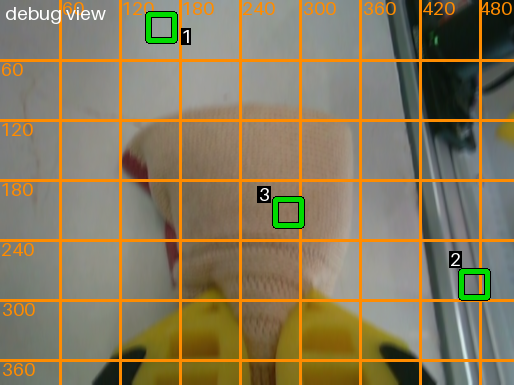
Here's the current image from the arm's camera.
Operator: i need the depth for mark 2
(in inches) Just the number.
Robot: 9.7
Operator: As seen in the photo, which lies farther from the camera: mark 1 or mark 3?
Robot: mark 1
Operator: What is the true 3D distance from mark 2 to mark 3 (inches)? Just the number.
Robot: 9.2
